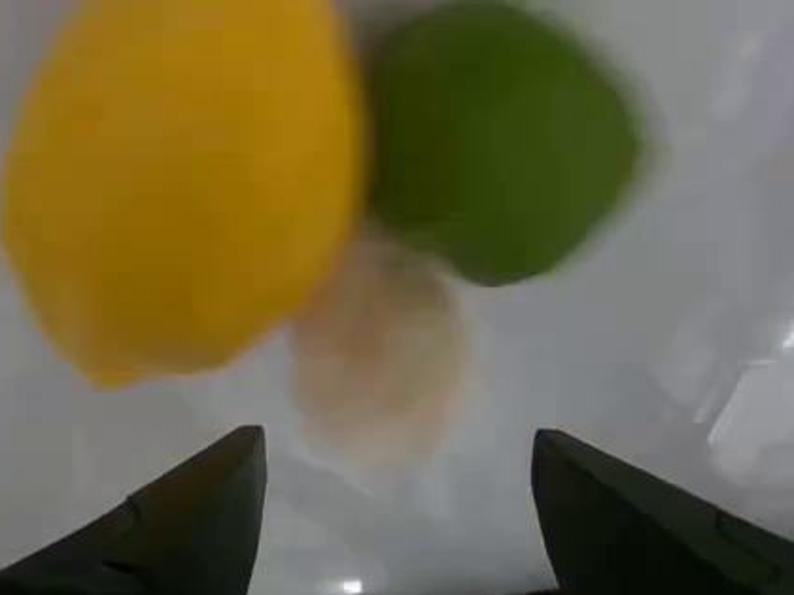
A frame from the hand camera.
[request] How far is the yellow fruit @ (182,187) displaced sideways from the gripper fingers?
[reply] left: 0.032 metres
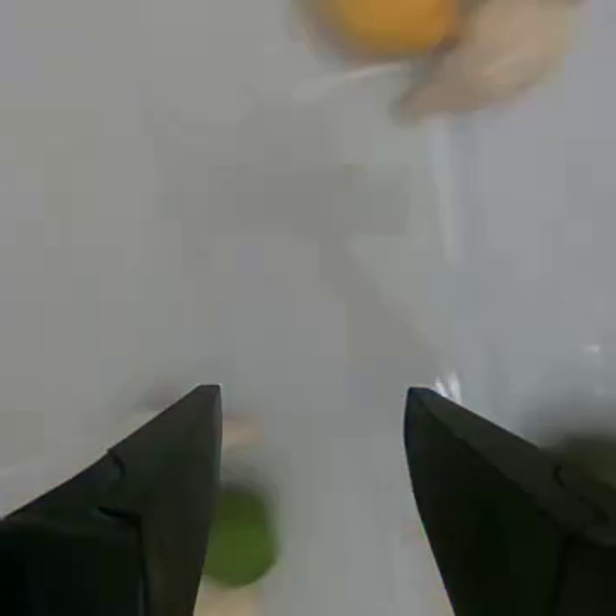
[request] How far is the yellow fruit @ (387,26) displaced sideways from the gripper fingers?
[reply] right: 0.032 metres
